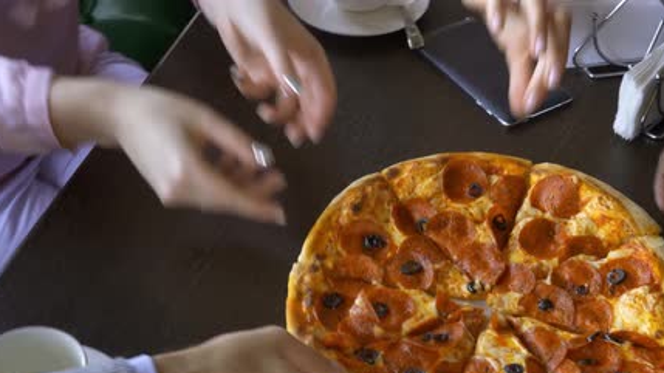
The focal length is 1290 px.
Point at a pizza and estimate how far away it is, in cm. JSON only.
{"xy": [494, 308], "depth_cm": 107.5}
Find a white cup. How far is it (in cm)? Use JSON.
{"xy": [28, 353], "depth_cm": 92.2}
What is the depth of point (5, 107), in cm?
101.0
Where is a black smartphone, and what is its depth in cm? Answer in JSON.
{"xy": [480, 68], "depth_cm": 121.6}
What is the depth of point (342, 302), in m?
1.051
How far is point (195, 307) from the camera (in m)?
1.042
